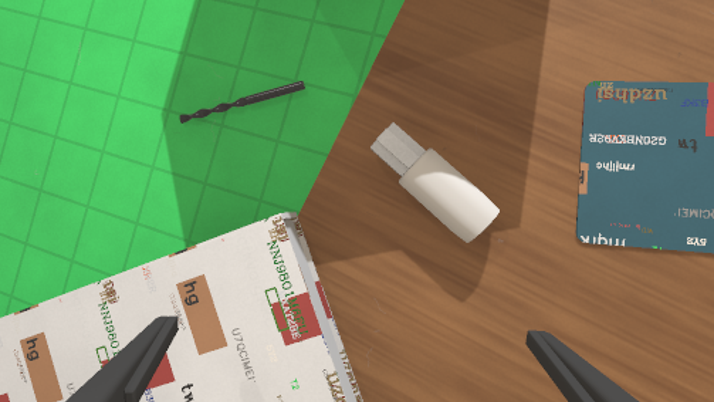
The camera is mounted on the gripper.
Are the gripper fingertips closer than 3.1in to the card seen at x=672, y=166?
Answer: No.
Must the jaws be moved left so they line up with the book seen at x=202, y=399?
Answer: Yes.
Compute the lateral displacement of the plug seen at x=436, y=183 from the center of the fingertips. Give it in inches. Use signs: + is right.
Answer: 1.2
Can you tell which is nearer the fingertips, pixel x=56, y=379 or pixel x=209, y=287?
Answer: pixel x=209, y=287
How far away does the drill bit seen at x=247, y=100 sit from the point where this was shot (inches)?
Answer: 6.9
alignment move for the drill bit seen at x=247, y=100 (inches)? Count right and up as positive.
Answer: -1.4, 2.2
What's the remaining forward stroke to the book seen at x=202, y=399 (inches)?
Answer: 0.7
